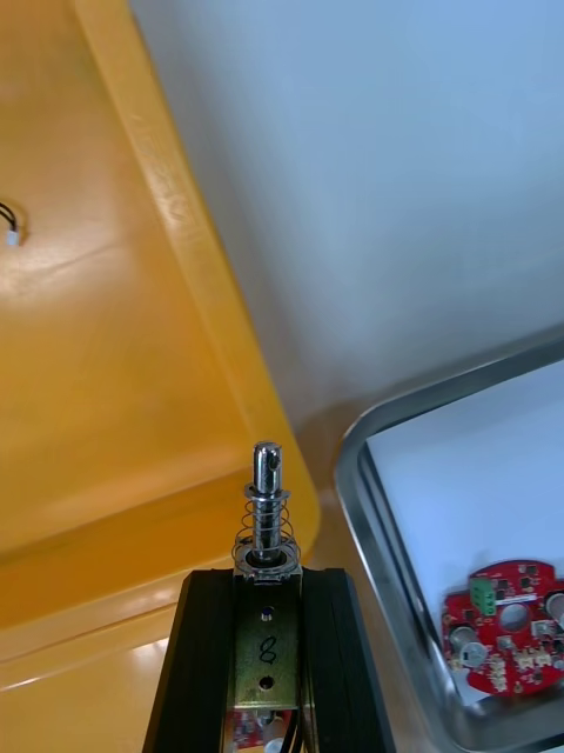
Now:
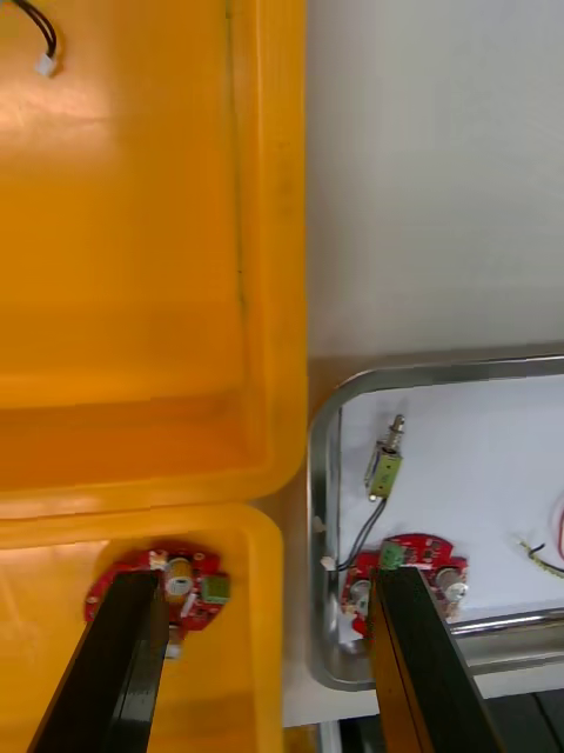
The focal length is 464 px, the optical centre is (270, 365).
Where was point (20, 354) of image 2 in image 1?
[59, 479]
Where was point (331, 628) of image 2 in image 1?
[448, 690]
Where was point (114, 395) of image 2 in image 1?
[149, 495]
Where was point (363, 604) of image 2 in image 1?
[466, 655]
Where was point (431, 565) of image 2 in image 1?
[535, 594]
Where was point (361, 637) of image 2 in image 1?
[486, 695]
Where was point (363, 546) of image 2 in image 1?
[449, 589]
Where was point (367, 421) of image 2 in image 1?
[400, 456]
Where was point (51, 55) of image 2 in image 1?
[14, 229]
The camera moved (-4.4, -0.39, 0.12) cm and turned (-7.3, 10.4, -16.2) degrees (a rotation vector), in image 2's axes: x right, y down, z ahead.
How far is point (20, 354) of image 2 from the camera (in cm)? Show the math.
Same point in image 1: (59, 479)
Lens distortion: small
Corrected for the turn = (59, 479) rotated by (7.3, -10.4, 16.2) degrees = (-66, 346)
Shift in x = -66 − 20 = -86 px
Pixels from centre = -66 − 270 = -336 px
Depth = (focal length × move right − pixels from centre × move ahead) ÷ shift = (464 × (-4.4) − (-336) × 0.12) ÷ (-86) = (-2041.6 − (-40.32)) ÷ (-86) = -2001.28 ÷ (-86) = 23.3 cm
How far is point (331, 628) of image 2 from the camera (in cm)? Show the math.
Same point in image 1: (448, 690)
Lens distortion: small
Corrected for the turn = (448, 690) rotated by (7.3, -10.4, 16.2) degrees = (270, 621)
Shift in x = 270 − 331 = -61 px
Pixels from centre = 270 − 270 = 0 px
Depth = (focal length × move right − pixels from centre × move ahead) ÷ shift = (464 × (-4.4) − 0 × 0.12) ÷ (-61) = (-2041.6 − 0) ÷ (-61) = -2041.6 ÷ (-61) = 33.5 cm
